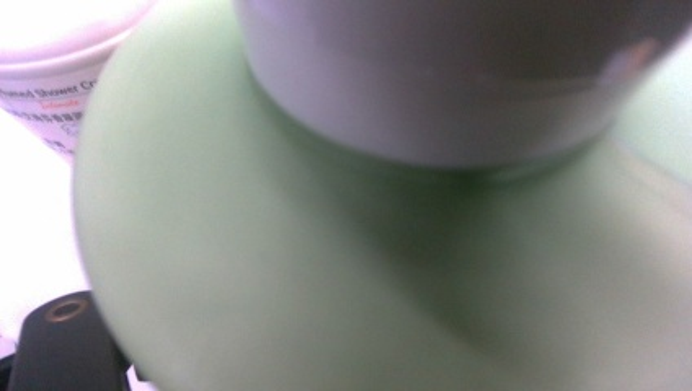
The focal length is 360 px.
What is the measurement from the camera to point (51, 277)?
0.713 feet

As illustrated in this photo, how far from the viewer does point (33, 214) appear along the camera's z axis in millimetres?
239

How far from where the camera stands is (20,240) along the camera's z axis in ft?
0.753

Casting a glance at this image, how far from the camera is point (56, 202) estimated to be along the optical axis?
24.3cm

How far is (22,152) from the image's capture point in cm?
26.3

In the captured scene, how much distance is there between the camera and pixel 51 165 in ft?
0.847

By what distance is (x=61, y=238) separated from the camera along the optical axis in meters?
0.230

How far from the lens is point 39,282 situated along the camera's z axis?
8.50 inches
